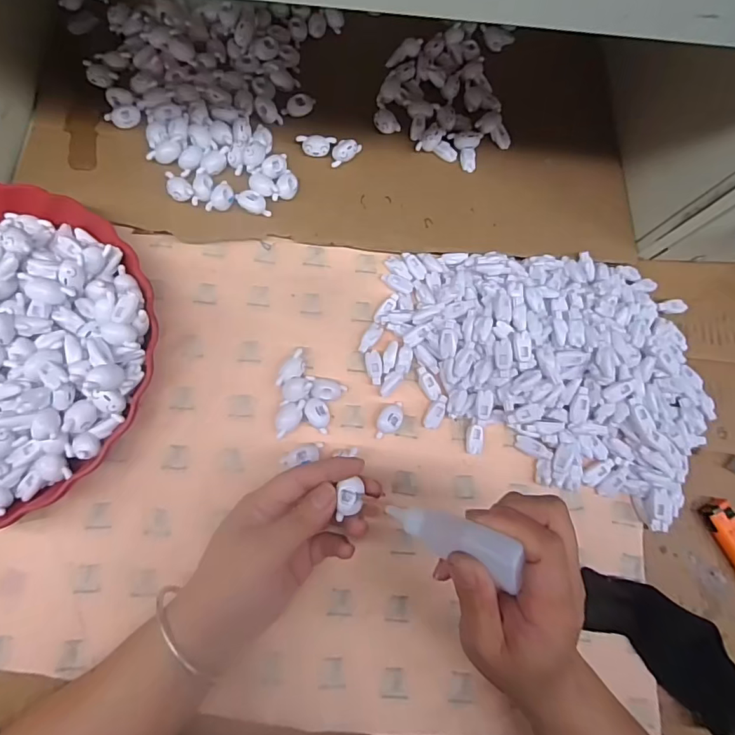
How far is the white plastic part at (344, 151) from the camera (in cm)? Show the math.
Endpoints: (331, 166), (356, 141)
Actual size ≈ 3.2 cm
Apparent size = √((356 − 331)² + (166 − 141)²) = 35 px
Focal length ≈ 470 px
Depth = focal length × actual size ÷ apparent size = 470 × 3.2 ÷ 35 = 43.0 cm
